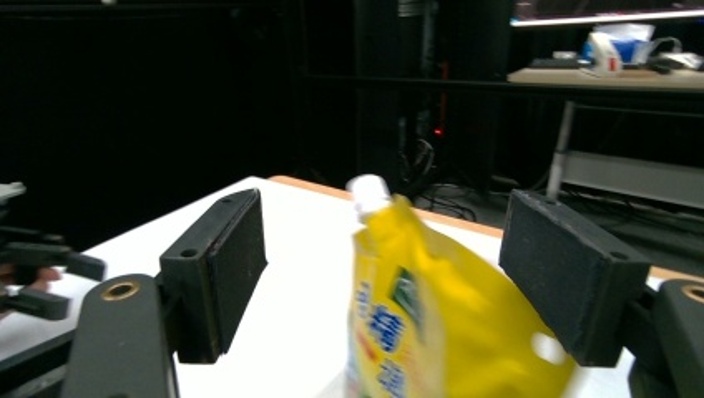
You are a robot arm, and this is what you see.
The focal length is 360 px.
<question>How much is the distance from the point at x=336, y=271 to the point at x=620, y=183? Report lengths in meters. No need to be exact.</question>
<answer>~1.45 m</answer>
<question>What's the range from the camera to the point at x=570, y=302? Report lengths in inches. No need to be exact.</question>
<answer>~3 in</answer>
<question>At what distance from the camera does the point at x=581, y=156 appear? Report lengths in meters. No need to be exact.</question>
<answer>~1.47 m</answer>
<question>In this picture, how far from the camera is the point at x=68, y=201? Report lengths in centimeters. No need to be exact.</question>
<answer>~92 cm</answer>
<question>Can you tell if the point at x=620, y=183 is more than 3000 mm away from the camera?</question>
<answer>No</answer>
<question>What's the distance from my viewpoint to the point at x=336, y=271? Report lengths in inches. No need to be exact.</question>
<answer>~19 in</answer>
